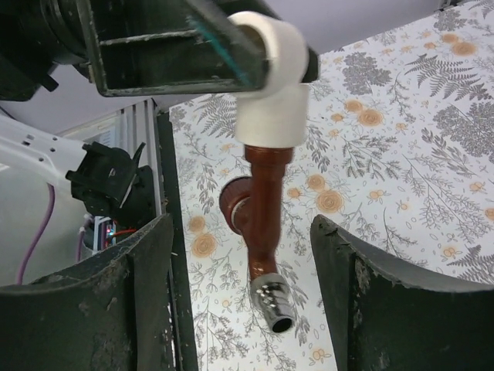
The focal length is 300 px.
### How much approach distance remains between the fingertips and the faucet located at 272,114?
3.3 centimetres

### In 3D, how far are the fingertips from the fitting located at 270,290?
4.7 centimetres

### to reach the faucet located at 272,114 do the jaws go right? Return a boolean.
true

